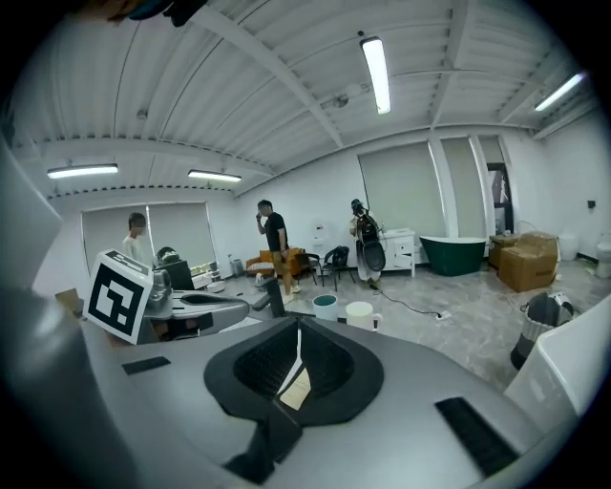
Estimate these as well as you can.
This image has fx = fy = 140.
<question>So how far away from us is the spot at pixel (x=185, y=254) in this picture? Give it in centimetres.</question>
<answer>333.8 centimetres</answer>
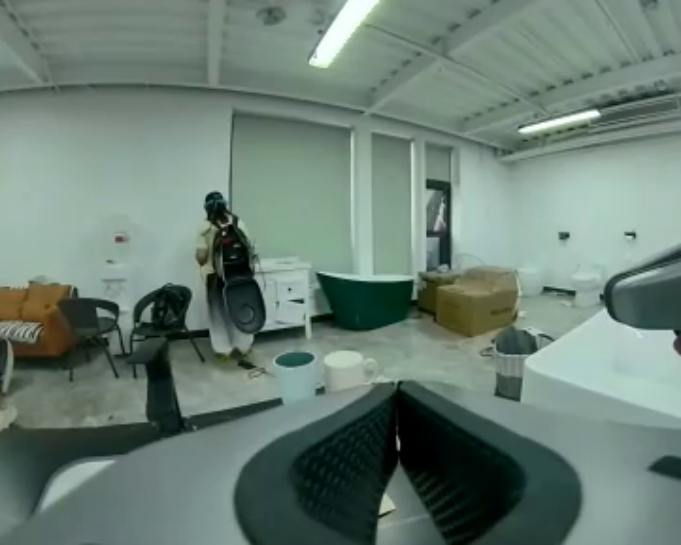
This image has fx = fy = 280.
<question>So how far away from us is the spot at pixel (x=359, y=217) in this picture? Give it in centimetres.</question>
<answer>361.8 centimetres</answer>
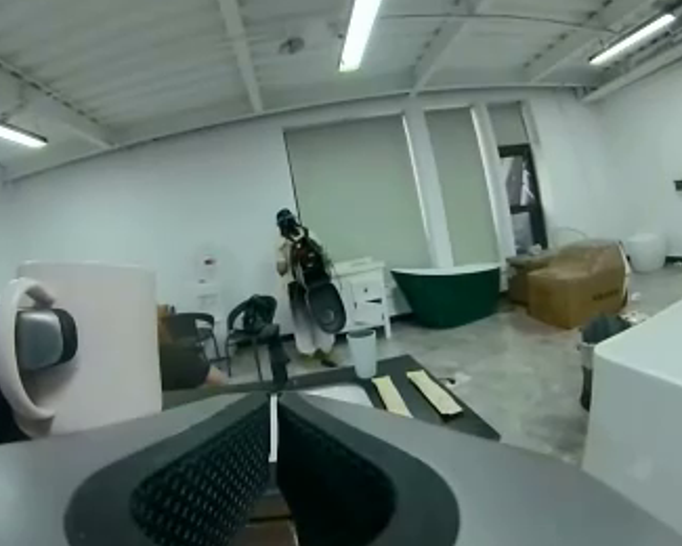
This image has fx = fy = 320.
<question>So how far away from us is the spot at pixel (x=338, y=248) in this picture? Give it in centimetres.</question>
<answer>376.6 centimetres</answer>
